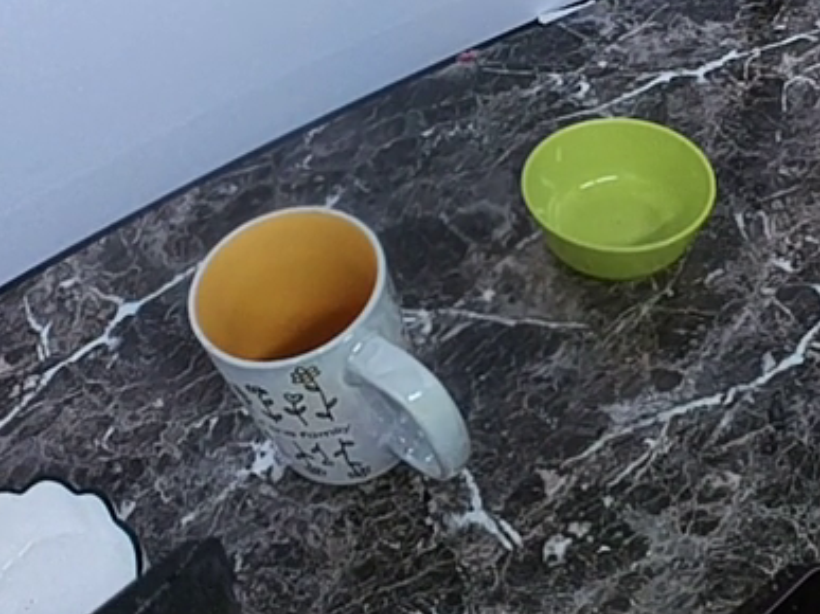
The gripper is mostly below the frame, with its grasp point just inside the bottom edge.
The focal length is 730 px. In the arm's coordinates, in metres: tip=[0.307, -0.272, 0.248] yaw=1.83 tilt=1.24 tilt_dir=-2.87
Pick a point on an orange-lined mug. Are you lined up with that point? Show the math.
Orange-lined mug: at (295, 318)
Going straight down, the gripper lands: below the image
Offset right in the image ≈ -0.123 m
Offset up in the image ≈ 0.184 m
Image right, in the arm's axes = (cos(yaw), sin(yaw)) = (cos(1.83), sin(1.83)) = (-0.256, 0.967)
Image up, in the arm's axes = (-sin(yaw), cos(yaw)) = (-0.967, -0.256)
Move = offset right × image right + offset up × image up = -0.123 × (-0.256, 0.967) + 0.184 × (-0.967, -0.256) = (-0.146, -0.166) m
Goal = tip + move = (0.307, -0.272) + (-0.146, -0.166) = (0.161, -0.438) m
Length of the move = √((-0.146)² + (-0.166)²) = 0.221 m
Lined up (within 0.02 m)? 0.221 ≥ 0.02, so no
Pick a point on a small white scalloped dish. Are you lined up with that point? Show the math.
Small white scalloped dish: at (47, 551)
Going straight down, the gripper lands: below the image
Offset right in the image ≈ -0.269 m
Offset up in the image ≈ 0.064 m
Image right, in the arm's axes = (cos(yaw), sin(yaw)) = (cos(1.83), sin(1.83)) = (-0.256, 0.967)
Image up, in the arm's axes = (-sin(yaw), cos(yaw)) = (-0.967, -0.256)
Move = offset right × image right + offset up × image up = -0.269 × (-0.256, 0.967) + 0.064 × (-0.967, -0.256) = (0.007, -0.277) m
Goal = tip + move = (0.307, -0.272) + (0.007, -0.277) = (0.314, -0.549) m
Length of the move = √(0.007² + (-0.277)²) = 0.277 m
Lined up (within 0.02 m)? 0.277 ≥ 0.02, so no
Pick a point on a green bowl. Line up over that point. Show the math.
Green bowl: at (621, 191)
Going straight down, the gripper lands: below the image
Offset right in the image ≈ 0.053 m
Offset up in the image ≈ 0.315 m
Image right, in the arm's axes = (cos(yaw), sin(yaw)) = (cos(1.83), sin(1.83)) = (-0.256, 0.967)
Image up, in the arm's axes = (-sin(yaw), cos(yaw)) = (-0.967, -0.256)
Move = offset right × image right + offset up × image up = 0.053 × (-0.256, 0.967) + 0.315 × (-0.967, -0.256) = (-0.318, -0.029) m
Goal = tip + move = (0.307, -0.272) + (-0.318, -0.029) = (-0.011, -0.301) m
Length of the move = √((-0.318)² + (-0.029)²) = 0.319 m
Lined up before moving (within 0.02 m)? 0.319 ≥ 0.02, so no
